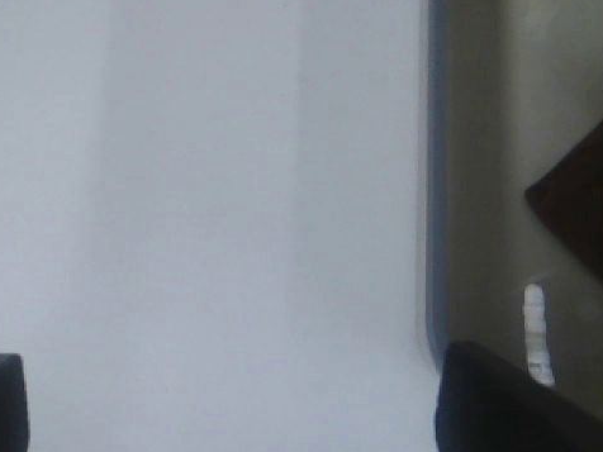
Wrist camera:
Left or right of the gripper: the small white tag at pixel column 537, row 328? Looks like right.
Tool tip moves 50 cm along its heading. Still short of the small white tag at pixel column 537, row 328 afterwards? no
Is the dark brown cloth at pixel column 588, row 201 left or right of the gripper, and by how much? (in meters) Just about 0.256 m to the right.
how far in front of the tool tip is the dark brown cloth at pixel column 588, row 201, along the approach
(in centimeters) Something like 31.3 cm.
